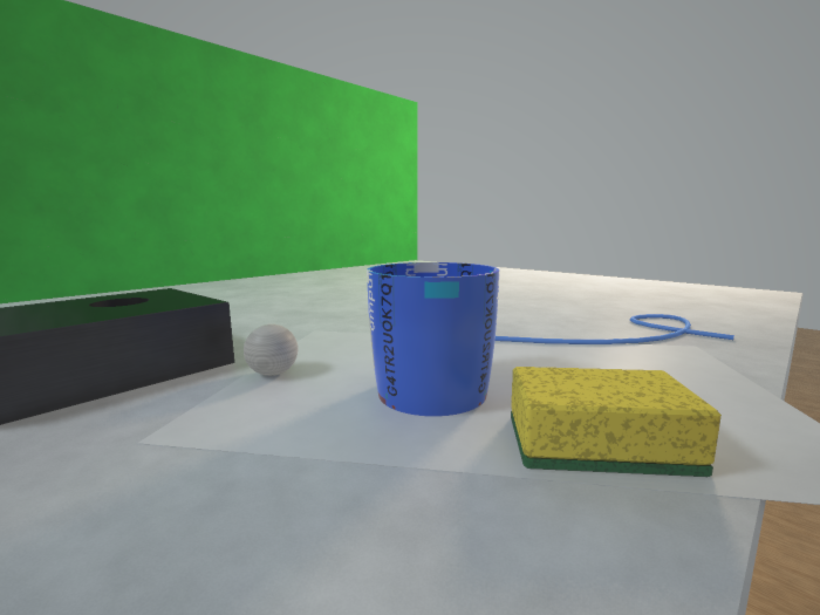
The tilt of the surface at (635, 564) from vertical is 90 deg.
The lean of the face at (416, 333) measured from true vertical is 2 deg.
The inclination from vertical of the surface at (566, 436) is 0 deg.
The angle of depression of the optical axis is 12 deg.
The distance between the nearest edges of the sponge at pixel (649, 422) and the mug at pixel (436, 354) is 2.2 centimetres.
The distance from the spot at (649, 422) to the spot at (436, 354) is 12.1 centimetres.
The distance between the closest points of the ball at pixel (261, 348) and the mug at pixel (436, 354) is 7.3 centimetres.
